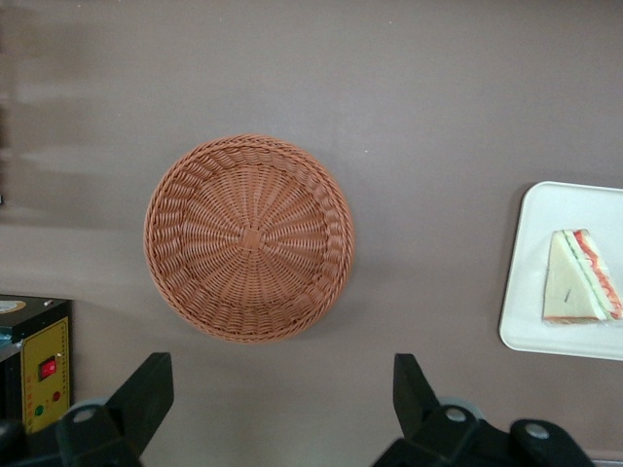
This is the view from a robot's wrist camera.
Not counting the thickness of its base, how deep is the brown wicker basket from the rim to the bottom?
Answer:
1.7 inches
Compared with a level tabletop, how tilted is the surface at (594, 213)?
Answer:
1°
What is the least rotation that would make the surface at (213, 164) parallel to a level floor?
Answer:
55°
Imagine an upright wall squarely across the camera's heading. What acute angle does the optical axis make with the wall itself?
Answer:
7°
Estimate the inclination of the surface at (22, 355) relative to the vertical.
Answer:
1°
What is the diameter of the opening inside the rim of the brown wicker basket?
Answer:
10.8 inches
